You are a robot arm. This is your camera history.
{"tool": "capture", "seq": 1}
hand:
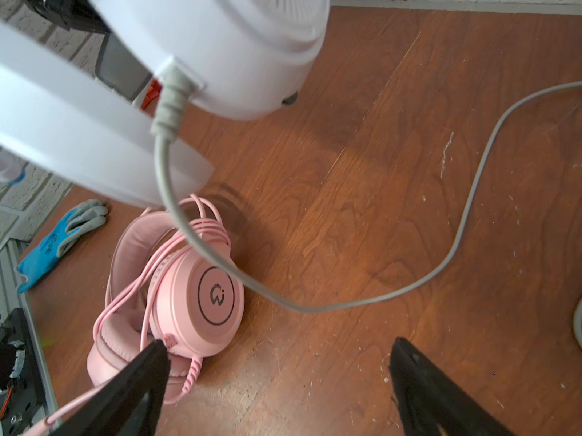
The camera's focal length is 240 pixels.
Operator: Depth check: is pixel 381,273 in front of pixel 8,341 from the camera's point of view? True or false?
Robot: true
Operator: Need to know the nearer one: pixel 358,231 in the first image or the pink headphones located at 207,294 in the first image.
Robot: the pink headphones located at 207,294 in the first image
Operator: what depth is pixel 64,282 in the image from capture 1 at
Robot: ~418 millimetres
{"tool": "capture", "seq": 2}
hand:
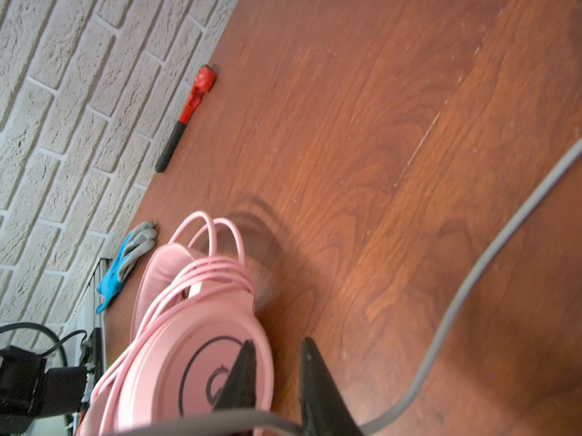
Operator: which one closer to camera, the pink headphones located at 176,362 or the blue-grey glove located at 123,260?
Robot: the pink headphones
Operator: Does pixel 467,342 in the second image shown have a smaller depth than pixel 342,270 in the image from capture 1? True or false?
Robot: true
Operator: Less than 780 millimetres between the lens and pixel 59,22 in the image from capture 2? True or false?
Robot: true
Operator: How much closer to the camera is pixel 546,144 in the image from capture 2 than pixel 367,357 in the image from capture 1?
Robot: 96 millimetres
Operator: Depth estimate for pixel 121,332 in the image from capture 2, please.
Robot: ~404 millimetres
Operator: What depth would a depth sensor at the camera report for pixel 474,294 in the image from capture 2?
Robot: ~131 millimetres
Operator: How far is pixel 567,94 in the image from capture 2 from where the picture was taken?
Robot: ~130 millimetres
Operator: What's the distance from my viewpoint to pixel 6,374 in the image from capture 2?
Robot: ~313 millimetres
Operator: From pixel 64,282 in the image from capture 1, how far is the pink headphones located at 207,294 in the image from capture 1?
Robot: ~381 millimetres
